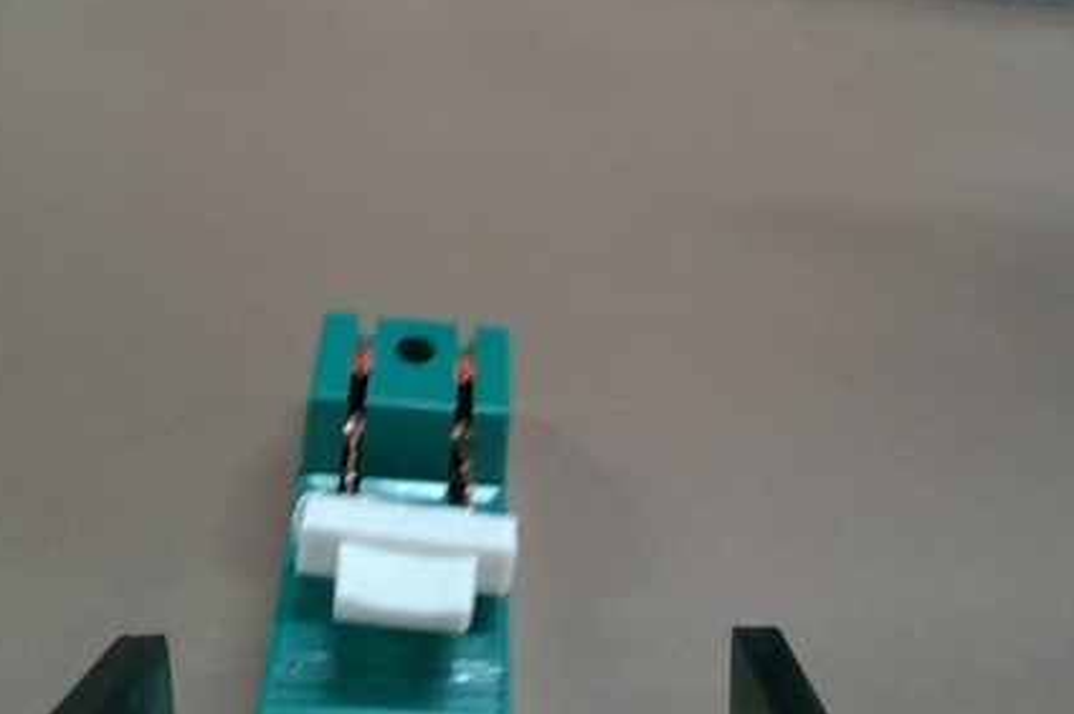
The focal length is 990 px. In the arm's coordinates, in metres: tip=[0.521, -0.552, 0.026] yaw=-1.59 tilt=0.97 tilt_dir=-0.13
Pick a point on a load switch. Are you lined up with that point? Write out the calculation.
Load switch: at (388, 616)
Going straight down, the gripper lands at: (455, 655)
Gap right in the picture: about -0.011 m
Gap up in the picture: about 0.000 m
Picture right, in the arm's axes = (cos(yaw), sin(yaw)) = (cos(-1.59), sin(-1.59)) = (-0.019, -1.000)
Picture up, in the arm's axes = (-sin(yaw), cos(yaw)) = (1.000, -0.019)
Move = gap right * picture right + gap up * picture up = -0.011 * (-0.019, -1.000) + 0.000 * (1.000, -0.019) = (0.000, 0.011) m
Goal = tip + move = (0.521, -0.552) + (0.000, 0.011) = (0.521, -0.541) m
Length of the move = sqrt(0.000^2 + 0.011^2) = 0.011 m
Lined up (within 0.02 m)? 0.011 < 0.02, so yes
